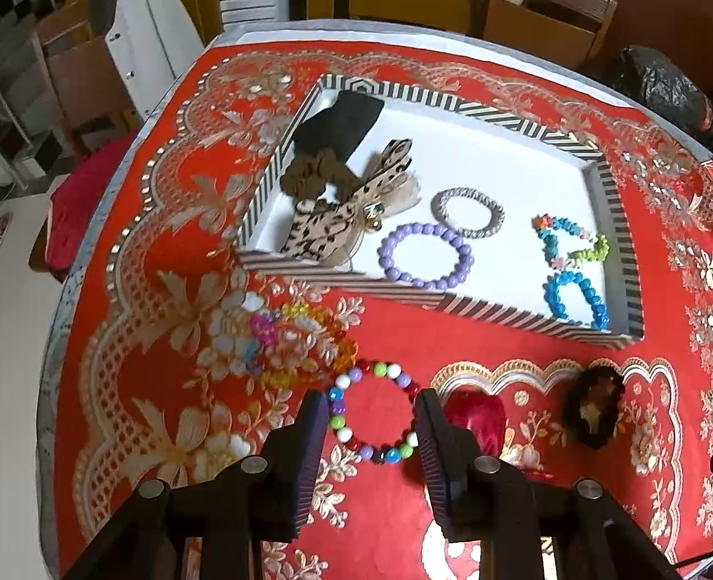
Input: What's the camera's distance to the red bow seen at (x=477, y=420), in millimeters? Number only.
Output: 196
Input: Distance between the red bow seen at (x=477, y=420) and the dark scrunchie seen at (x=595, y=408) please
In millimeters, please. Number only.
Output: 125
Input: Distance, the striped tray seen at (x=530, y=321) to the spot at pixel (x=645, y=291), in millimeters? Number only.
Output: 189
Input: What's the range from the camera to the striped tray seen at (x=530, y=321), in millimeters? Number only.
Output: 228
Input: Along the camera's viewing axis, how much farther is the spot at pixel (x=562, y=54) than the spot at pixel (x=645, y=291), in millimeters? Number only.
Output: 414
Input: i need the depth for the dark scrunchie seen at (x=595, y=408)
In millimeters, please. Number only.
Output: 223
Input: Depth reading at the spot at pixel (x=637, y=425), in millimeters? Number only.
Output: 217
